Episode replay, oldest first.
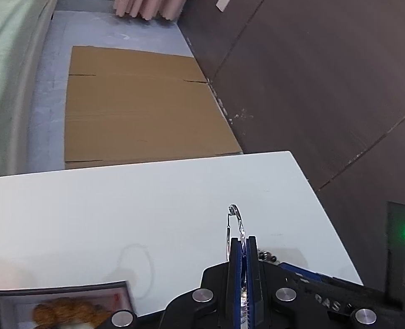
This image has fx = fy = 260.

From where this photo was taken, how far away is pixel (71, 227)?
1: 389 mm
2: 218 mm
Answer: 2
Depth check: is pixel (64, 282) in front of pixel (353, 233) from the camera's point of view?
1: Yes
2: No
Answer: 1
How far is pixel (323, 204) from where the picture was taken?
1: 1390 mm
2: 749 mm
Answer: 2
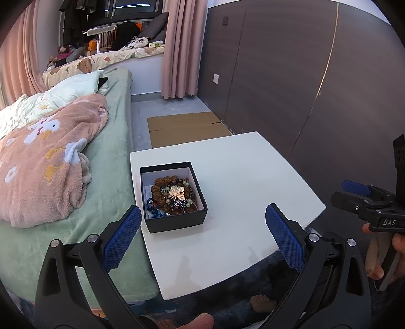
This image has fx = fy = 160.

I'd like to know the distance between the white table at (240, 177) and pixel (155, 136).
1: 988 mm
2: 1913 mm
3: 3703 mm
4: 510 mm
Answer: 1
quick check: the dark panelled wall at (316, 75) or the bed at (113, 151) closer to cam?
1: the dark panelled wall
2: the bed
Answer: 2
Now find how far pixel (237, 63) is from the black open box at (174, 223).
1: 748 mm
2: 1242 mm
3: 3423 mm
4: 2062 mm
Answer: 2
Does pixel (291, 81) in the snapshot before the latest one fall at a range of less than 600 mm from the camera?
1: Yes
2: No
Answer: 2
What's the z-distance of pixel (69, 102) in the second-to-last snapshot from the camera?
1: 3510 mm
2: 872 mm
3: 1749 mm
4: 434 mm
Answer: 2
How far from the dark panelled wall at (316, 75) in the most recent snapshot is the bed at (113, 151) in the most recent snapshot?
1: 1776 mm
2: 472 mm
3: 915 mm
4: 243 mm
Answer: 3
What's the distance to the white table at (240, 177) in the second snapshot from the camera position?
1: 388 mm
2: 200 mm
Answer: 1
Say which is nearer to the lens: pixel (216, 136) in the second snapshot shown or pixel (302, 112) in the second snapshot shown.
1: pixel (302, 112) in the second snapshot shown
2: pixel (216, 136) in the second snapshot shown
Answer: 1
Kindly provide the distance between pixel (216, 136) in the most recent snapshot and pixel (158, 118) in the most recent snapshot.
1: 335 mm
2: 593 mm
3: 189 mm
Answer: 2
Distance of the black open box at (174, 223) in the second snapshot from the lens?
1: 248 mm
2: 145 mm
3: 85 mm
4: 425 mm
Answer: 1
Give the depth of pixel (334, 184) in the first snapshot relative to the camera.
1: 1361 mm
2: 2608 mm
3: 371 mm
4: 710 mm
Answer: 4
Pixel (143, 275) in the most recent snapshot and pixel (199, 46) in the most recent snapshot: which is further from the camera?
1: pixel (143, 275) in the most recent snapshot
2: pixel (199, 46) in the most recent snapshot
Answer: 2
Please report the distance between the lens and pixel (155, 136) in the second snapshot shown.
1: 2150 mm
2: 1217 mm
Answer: 2
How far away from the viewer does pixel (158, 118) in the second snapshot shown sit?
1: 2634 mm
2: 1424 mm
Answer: 2
